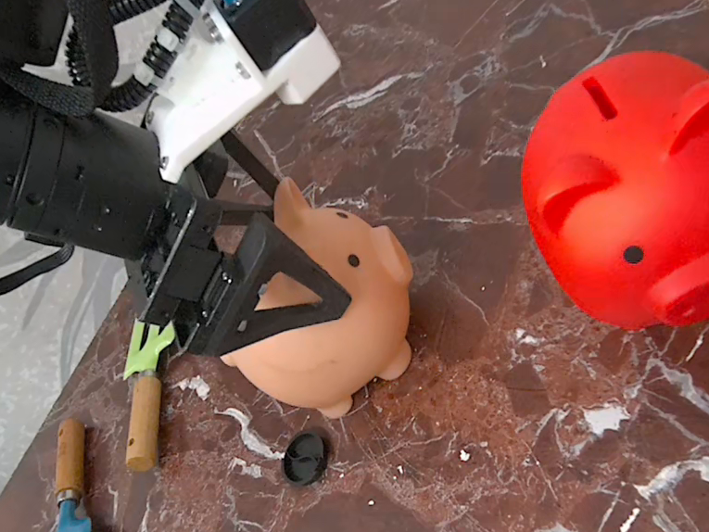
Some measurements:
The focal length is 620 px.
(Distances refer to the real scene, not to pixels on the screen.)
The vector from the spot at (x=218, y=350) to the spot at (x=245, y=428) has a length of 0.18 metres.
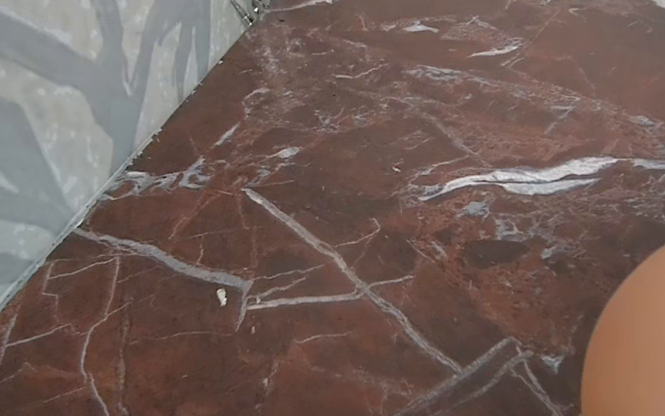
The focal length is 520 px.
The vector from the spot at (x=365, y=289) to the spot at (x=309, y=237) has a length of 0.04 metres.
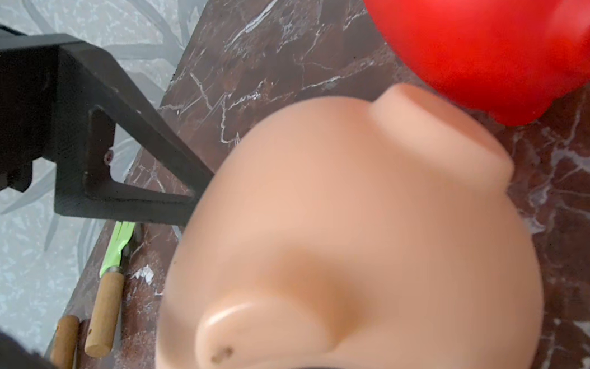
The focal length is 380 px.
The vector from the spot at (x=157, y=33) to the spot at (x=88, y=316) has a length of 0.42 metres.
